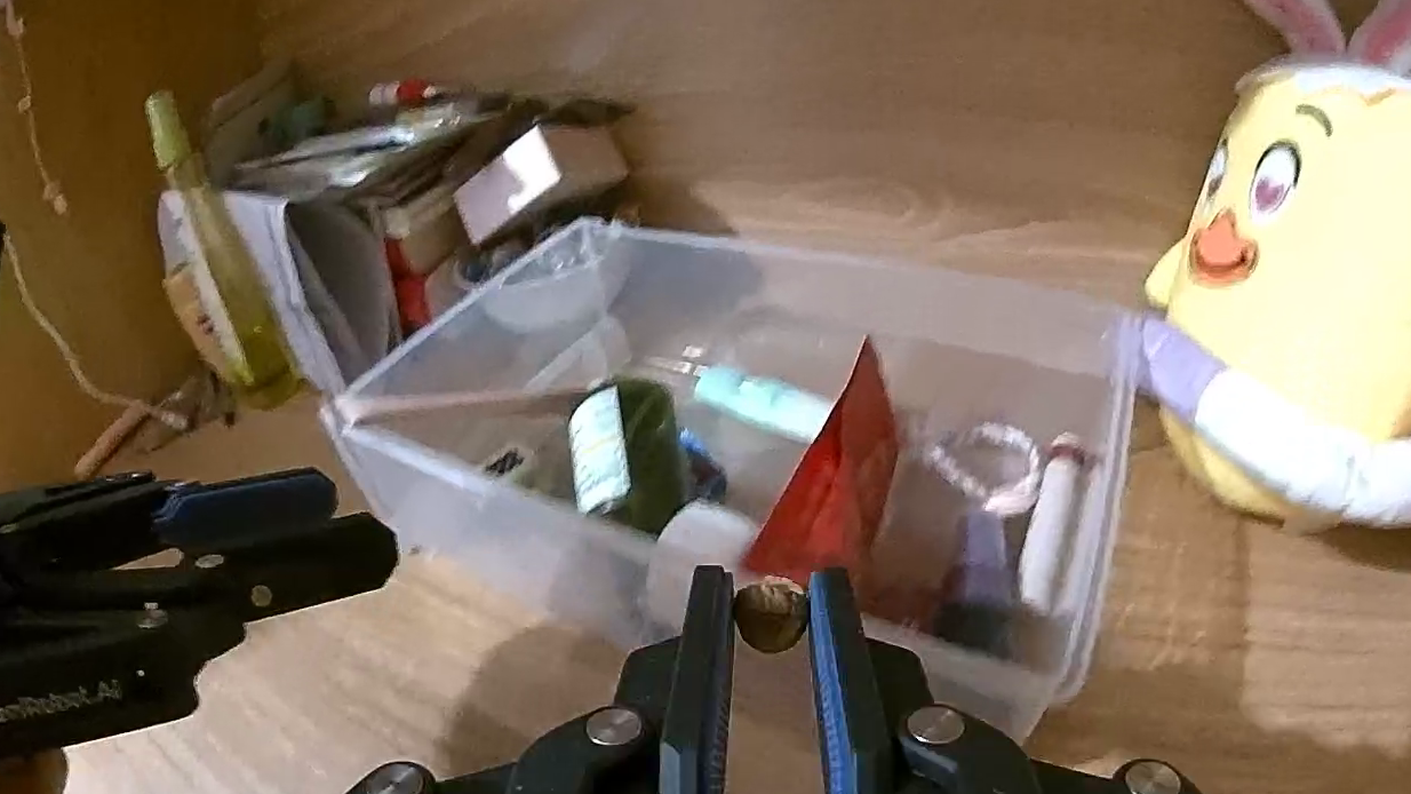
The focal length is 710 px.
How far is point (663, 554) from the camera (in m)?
0.168
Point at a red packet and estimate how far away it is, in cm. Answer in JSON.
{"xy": [844, 459], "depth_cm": 21.9}
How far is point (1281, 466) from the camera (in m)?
0.167
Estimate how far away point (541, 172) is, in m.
0.336
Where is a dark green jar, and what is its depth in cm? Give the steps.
Position in the image: (638, 447)
Edges: (570, 465), (687, 451)
Apparent size = sqrt((687 - 570)^2 + (465 - 451)^2) = 118 px
Physical size ≈ 4.2 cm
Distance = focal length * physical size / apparent size = 710 * 4.2 / 118 = 25.3 cm
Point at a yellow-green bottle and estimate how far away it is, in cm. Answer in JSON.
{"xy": [215, 253], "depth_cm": 32.5}
